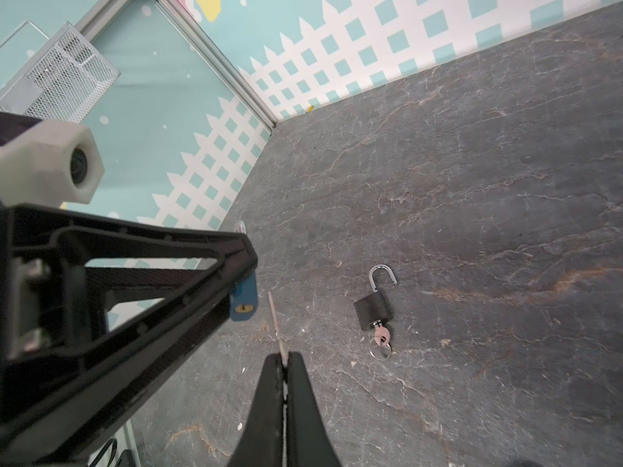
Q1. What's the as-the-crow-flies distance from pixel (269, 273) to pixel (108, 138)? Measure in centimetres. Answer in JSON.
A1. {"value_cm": 45.4}

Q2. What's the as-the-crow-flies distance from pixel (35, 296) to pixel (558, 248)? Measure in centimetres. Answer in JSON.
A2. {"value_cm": 31.7}

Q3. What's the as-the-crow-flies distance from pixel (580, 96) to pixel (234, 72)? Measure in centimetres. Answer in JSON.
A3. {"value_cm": 67.2}

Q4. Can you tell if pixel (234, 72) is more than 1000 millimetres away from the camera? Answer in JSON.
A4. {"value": false}

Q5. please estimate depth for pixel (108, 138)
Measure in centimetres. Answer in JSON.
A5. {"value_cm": 51.4}

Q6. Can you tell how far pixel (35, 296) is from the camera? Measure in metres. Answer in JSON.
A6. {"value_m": 0.068}

